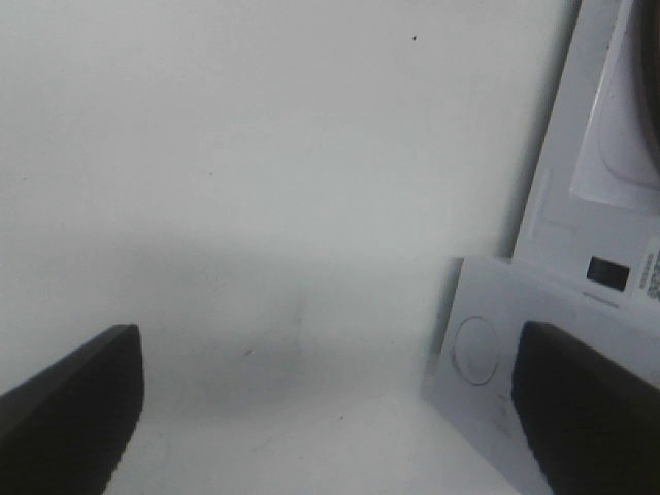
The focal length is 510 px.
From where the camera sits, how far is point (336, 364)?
0.309 meters

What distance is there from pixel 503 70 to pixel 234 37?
16.0 centimetres

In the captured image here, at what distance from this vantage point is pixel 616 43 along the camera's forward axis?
264 mm

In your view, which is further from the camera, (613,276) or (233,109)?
(233,109)

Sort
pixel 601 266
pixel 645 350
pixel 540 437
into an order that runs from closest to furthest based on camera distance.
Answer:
pixel 540 437
pixel 645 350
pixel 601 266

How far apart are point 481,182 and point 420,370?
0.126 metres

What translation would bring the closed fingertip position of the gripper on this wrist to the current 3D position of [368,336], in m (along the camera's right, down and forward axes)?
(0.024, 0.035, 0.192)

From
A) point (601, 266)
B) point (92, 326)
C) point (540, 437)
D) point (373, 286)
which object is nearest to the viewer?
point (540, 437)

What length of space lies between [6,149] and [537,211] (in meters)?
0.254

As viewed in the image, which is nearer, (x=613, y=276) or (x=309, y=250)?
(x=613, y=276)

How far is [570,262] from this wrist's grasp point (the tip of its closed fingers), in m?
0.162

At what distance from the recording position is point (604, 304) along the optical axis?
8.56 inches

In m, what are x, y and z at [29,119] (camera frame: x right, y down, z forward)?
(-0.133, -0.048, 0.231)

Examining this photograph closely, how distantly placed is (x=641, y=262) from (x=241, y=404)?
0.212 m

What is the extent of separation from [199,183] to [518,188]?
198 mm

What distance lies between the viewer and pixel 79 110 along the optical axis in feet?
0.778

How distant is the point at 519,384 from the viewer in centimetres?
11.9

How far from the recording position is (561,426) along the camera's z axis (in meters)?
0.102

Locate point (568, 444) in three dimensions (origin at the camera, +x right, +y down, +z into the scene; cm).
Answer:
(4.6, 4.2, 10.0)

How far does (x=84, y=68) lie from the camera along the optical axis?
23.5 centimetres

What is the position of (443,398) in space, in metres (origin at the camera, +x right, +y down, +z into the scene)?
(0.067, 0.100, 0.303)

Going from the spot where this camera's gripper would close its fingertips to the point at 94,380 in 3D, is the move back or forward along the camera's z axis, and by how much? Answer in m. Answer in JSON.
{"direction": "back", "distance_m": 0.026}

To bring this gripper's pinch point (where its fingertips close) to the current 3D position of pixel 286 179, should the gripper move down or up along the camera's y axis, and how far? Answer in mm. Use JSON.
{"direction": "up", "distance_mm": 57}

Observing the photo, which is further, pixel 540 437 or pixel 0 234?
pixel 0 234

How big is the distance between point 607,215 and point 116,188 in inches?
8.83

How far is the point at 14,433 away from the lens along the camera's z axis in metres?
0.073

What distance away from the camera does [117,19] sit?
23.6 cm
